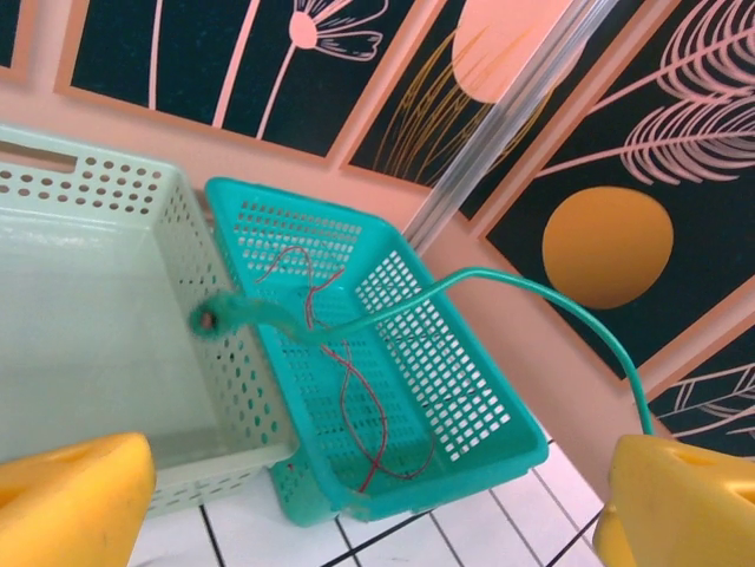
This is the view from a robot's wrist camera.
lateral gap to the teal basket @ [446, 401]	right: 7.4 centimetres
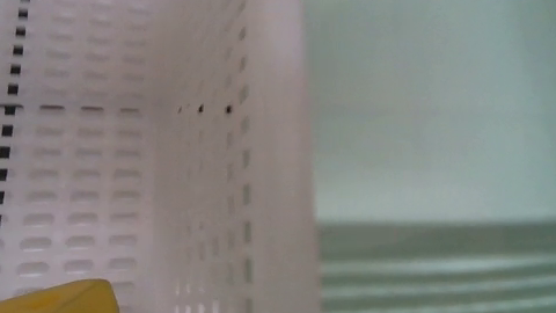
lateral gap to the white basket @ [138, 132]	left: 9.3 centimetres
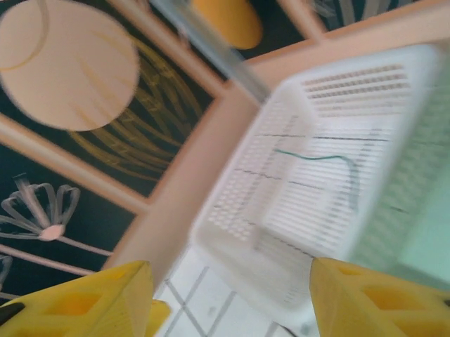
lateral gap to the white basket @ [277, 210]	right: 8.8 centimetres
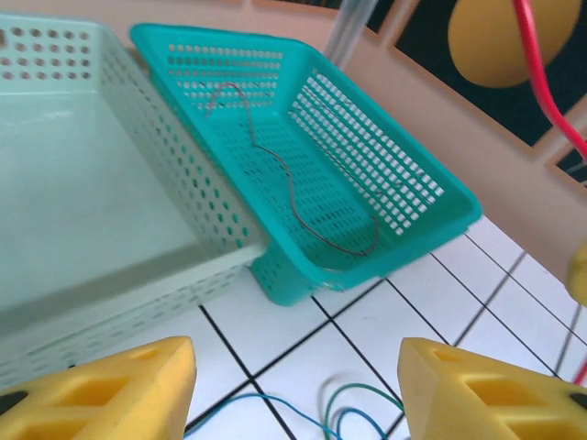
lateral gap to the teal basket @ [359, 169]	right: 8.6 centimetres
